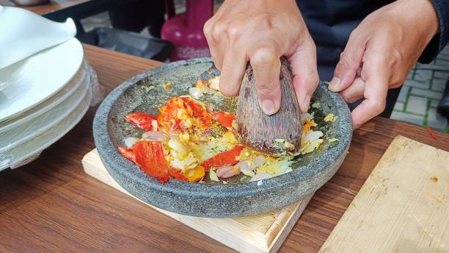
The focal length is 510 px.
**Question:** I need the actual distance from the granite mortar bowl located at (212, 193) to the shallot slice located at (251, 165), not the on-screen one. In cm, please. A rough figure will do. Spell it out.
**Answer:** Ten centimetres

**Question:** Quick check: how far is the surface at (273, 96) from the surface at (129, 213)? In cm, please. A rough figure will do. Spell it out.
**Answer:** Twenty-two centimetres

**Question:** Less than 30 centimetres between the lens and the shallot slice located at (251, 165)?
**Answer:** Nope

**Question:** How much is the distance from the surface at (401, 128) to the surface at (340, 207)? In cm, please. A rough figure will do. Spell it out.
**Answer:** Nineteen centimetres

**Question:** So how far away from us is the surface at (273, 96) in this picture? In cm, please. A rough figure will do. Spell it out.
**Answer:** Sixty-two centimetres

**Question:** Looking at this photo, what's the depth of the granite mortar bowl located at (212, 193)? In cm, please. A rough figure will do. Spell it out.
**Answer:** Fifty-three centimetres

